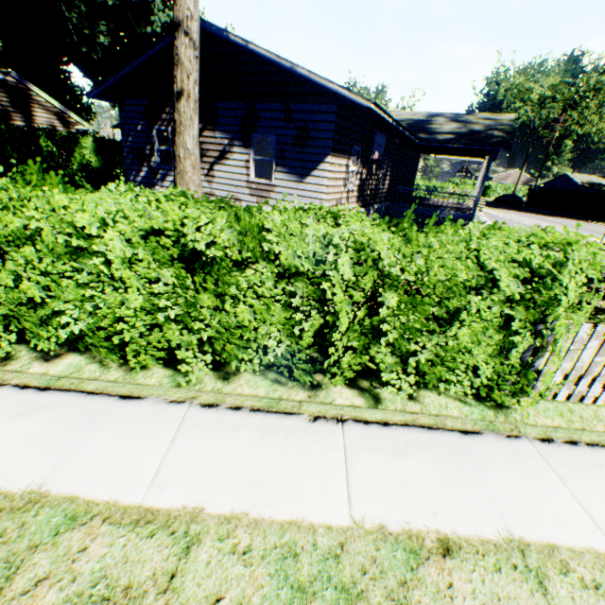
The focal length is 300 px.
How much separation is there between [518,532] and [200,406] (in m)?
3.27

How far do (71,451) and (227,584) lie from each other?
1.92 metres

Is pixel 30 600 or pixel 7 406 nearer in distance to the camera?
pixel 30 600

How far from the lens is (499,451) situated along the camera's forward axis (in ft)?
11.1

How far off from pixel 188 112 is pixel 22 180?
4.96 meters

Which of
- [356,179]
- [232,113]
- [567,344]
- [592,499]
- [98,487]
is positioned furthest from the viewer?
[356,179]

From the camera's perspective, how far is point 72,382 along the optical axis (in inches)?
144

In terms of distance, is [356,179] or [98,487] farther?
[356,179]

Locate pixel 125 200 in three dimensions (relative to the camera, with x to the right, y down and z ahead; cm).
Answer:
(-191, -110, 327)

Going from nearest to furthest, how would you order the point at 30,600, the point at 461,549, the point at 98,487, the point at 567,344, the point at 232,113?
the point at 30,600 < the point at 461,549 < the point at 98,487 < the point at 567,344 < the point at 232,113

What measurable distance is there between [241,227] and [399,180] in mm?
20678

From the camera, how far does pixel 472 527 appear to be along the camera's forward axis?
2598 millimetres

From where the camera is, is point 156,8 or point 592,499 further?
point 156,8

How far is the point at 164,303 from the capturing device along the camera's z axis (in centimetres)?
350

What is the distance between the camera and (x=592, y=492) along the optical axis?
9.94 feet

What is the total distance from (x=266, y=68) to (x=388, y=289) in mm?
10000

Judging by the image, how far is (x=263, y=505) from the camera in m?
2.60

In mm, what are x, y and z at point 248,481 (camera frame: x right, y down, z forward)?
(-498, 1640, 2770)

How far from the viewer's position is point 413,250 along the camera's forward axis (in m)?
3.24

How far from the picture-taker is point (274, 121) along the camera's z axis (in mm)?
10250

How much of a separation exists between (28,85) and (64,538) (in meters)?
26.7

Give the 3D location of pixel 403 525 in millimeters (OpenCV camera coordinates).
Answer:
(853, 1886, 2562)
